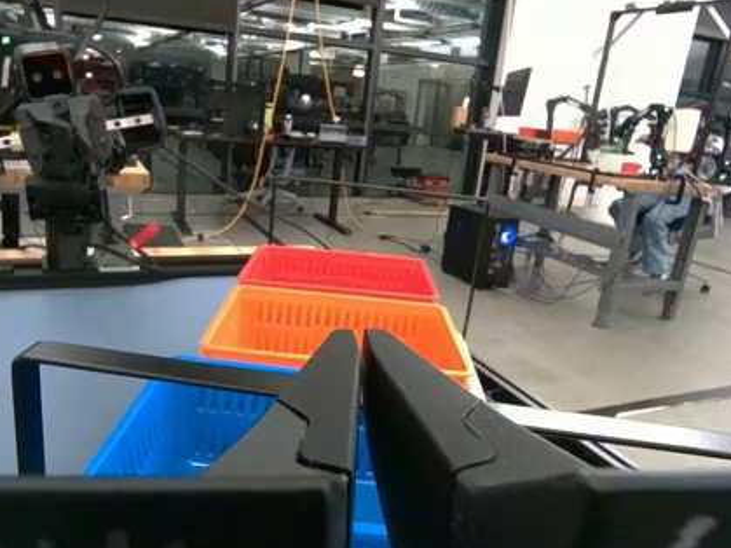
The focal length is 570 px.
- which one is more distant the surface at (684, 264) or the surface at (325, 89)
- The surface at (325, 89).
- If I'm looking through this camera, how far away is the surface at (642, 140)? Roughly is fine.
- Its depth is about 3.1 meters.
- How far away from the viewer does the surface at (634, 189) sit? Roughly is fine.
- 2.9 meters or so.
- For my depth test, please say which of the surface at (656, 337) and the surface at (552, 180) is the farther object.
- The surface at (552, 180) is the more distant one.
